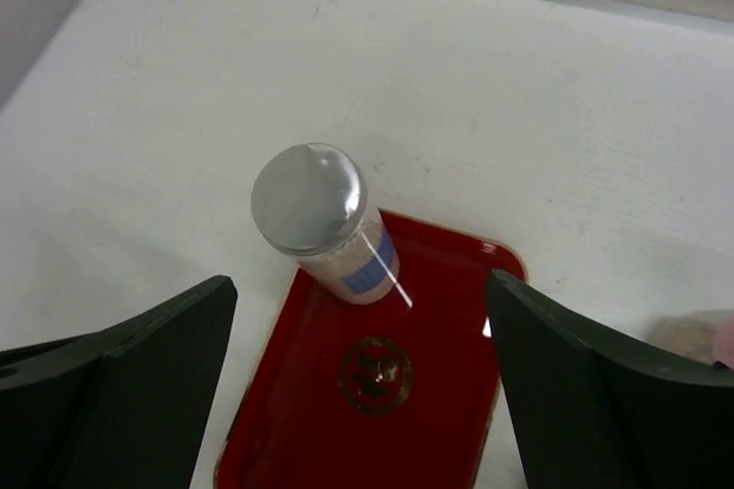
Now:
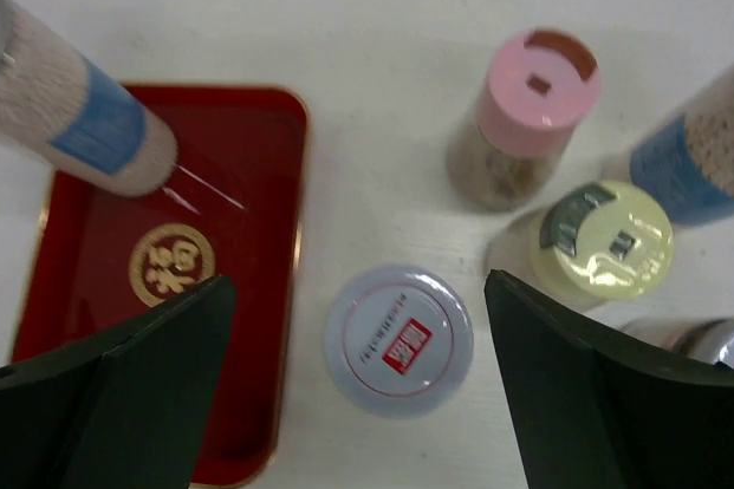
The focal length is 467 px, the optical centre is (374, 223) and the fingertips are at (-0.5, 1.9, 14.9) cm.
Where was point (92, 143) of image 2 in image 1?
[364, 278]
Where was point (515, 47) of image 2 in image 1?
out of view
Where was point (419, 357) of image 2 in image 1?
out of view
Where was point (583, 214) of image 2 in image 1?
out of view
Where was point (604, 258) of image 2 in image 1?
out of view
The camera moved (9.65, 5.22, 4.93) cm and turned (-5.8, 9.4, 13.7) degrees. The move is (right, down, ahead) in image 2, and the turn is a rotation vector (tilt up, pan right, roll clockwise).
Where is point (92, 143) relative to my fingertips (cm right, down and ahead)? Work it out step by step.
Match in image 1: (364, 278)
Lens distortion: small
With the camera's turn undone = (364, 278) rotated by (5.8, -9.4, -13.7) degrees = (295, 241)
Shift in x = 295 - 92 = 203 px
Pixels from centre = 295 - 374 = -79 px
Depth = (focal length * move right - pixels from centre * move ahead) / shift = (467 * 9.65 - (-79) * 4.93) / 203 = (4506.55 - (-389.47)) / 203 = 4896.02 / 203 = 24.1 cm
Right of the camera: about -14.7 cm
Down from the camera: about -4.2 cm
Offset = (right, down, depth) - fingertips = (-14.7, -4.2, 24.1) - (-0.5, 1.9, 14.9) = (-14.2, -6.1, 9.2) cm
If I closed now, would that point be between the fingertips? no
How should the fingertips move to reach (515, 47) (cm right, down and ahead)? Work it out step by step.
Match in image 1: out of view, so can't triangulate
Depth: about 19.7 cm
Right of the camera = (x - centre x) * depth / focal length = (515 - 374) * 19.7 / 467 = 5.9 cm
Down from the camera = (y - centre y) * depth / focal length = (47 - 223) * 19.7 / 467 = -7.4 cm
Offset = (right, down, depth) - fingertips = (5.9, -7.4, 19.7) - (-0.5, 1.9, 14.9) = (6.4, -9.3, 4.8) cm
If I closed now, would that point be between the fingertips? no
